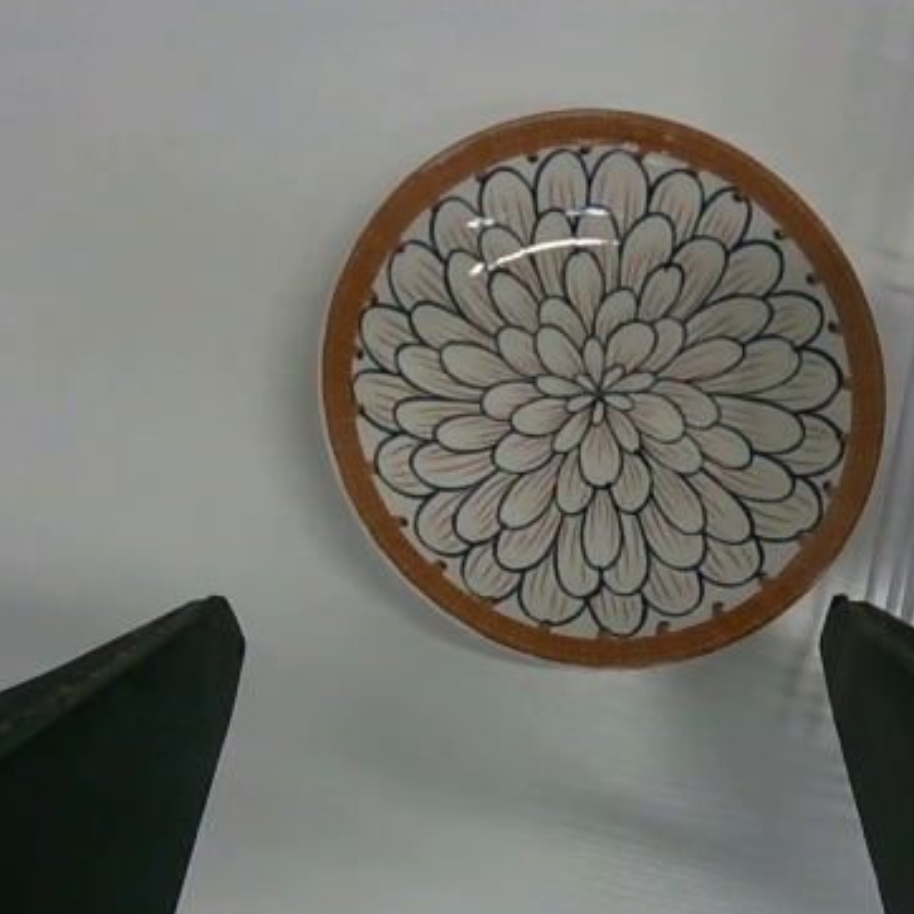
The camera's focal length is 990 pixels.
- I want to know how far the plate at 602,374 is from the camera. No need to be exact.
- About 38 cm.
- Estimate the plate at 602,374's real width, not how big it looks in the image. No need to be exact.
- About 20 cm.
